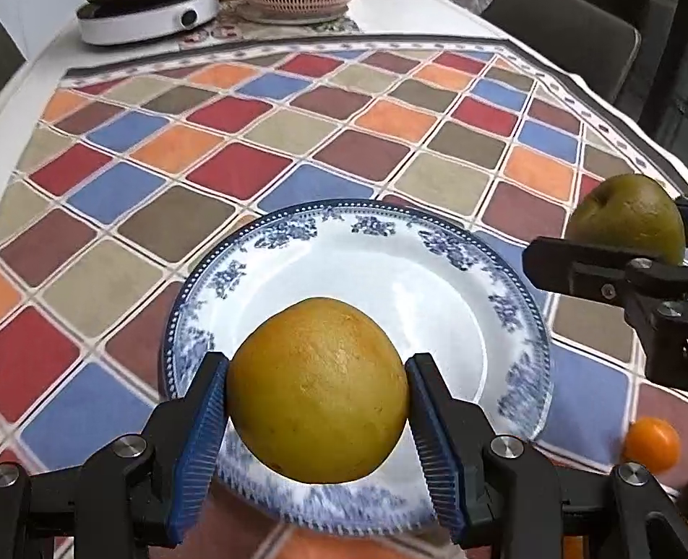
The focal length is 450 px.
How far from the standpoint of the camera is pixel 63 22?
4.321 feet

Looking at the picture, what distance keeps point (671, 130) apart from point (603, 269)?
60.06 inches

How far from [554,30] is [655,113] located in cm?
85.7

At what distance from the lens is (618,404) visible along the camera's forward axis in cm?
22.9

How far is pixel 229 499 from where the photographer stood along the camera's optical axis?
0.187 m

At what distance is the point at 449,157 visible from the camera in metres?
0.385

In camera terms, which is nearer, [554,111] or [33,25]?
[554,111]

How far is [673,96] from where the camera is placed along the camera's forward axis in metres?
1.070

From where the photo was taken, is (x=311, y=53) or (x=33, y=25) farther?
(x=33, y=25)

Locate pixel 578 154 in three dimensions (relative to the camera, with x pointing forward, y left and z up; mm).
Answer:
(419, -255, 130)

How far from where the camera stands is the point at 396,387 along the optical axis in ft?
0.343

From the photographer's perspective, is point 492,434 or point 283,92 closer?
point 492,434

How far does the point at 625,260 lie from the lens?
0.395ft

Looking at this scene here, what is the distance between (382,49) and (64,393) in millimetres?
573

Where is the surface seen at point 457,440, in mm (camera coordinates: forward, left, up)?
(79, -22, -31)

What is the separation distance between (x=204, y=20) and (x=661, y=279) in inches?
27.75

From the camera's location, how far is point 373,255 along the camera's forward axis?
29.2cm

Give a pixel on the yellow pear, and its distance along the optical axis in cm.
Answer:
(319, 388), 9.5 cm
